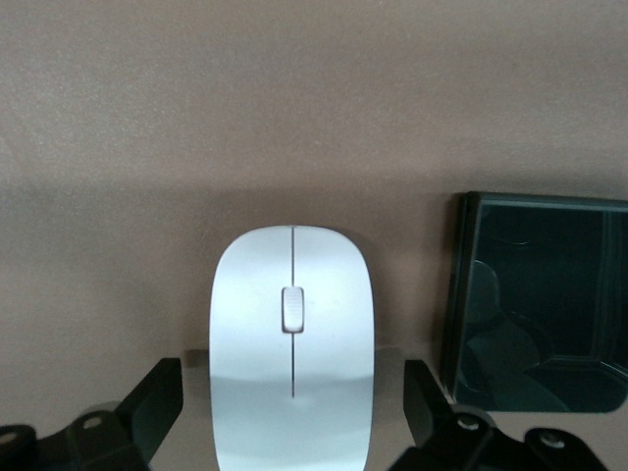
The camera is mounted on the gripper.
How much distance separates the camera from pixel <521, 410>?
about 14.7 centimeters
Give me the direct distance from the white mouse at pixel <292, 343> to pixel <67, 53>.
about 12.3 centimeters
